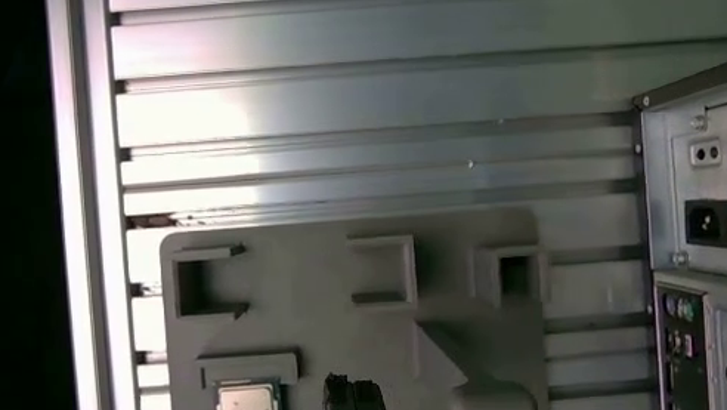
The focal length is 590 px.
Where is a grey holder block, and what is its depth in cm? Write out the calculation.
Location: (192, 265)
Endpoints: (205, 248), (211, 322)
Apparent span = sqrt((211 - 205)**2 + (322 - 248)**2) = 74 px
True span ~ 3.8 cm
Depth = focal length * true span / apparent span = 590 * 3.8 / 74 = 30.3 cm
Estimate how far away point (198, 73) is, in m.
0.342
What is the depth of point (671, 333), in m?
0.321
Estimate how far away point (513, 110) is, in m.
0.342
